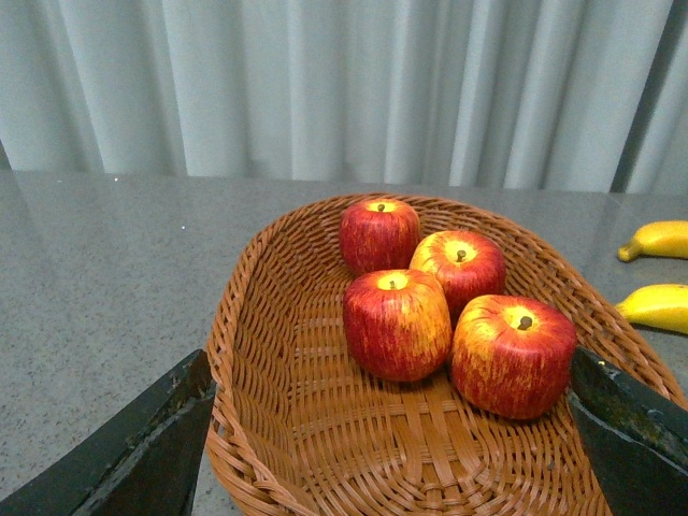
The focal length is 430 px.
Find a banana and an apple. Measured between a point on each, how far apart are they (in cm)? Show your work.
Banana: pixel (662, 237), depth: about 45.0 cm
Apple: pixel (398, 325), depth: about 24.8 cm
Difference across the image: about 31.3 cm
Depth difference = 45.0 - 24.8 = 20.2 cm
Distance = sqrt(difference across the image^2 + depth difference^2) = sqrt(31.3^2 + 20.2^2) = 37.3 cm
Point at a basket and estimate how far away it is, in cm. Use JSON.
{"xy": [312, 438], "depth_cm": 24.3}
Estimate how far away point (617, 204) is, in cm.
59.6
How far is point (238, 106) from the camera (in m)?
0.631
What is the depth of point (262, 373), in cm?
25.3
